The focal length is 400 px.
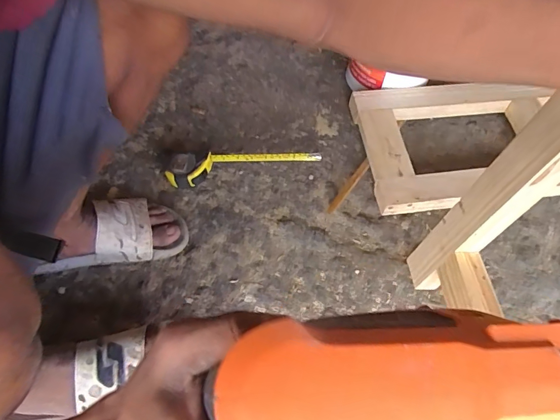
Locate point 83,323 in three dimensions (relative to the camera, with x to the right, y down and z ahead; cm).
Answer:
(-28.4, 16.3, 57.5)

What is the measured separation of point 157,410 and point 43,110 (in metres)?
0.274

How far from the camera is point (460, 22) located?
0.774 feet

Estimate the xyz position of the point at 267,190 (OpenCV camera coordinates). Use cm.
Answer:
(-2.3, -3.6, 72.0)

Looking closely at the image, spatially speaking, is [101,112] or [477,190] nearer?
[101,112]

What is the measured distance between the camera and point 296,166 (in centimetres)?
75.0

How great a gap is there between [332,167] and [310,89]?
0.763ft

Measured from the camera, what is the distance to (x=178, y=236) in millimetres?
631

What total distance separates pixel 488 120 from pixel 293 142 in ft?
1.387

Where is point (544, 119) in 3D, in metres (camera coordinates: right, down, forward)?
(0.257, -0.088, 0.387)

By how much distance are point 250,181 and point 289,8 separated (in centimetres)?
49.3

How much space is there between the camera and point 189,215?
0.684 metres

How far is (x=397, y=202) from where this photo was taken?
0.677 m

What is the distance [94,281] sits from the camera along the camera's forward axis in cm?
61.4

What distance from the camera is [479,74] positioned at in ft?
0.843

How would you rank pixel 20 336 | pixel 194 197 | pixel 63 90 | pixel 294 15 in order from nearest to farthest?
1. pixel 20 336
2. pixel 294 15
3. pixel 63 90
4. pixel 194 197

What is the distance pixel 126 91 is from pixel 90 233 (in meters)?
0.277

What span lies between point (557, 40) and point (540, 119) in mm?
192

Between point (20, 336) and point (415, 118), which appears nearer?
point (20, 336)

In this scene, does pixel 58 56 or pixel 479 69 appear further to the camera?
pixel 58 56

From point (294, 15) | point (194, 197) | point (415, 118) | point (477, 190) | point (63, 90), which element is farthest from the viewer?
point (415, 118)

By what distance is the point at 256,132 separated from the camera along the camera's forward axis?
787 mm

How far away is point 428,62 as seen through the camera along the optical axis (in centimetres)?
26.1
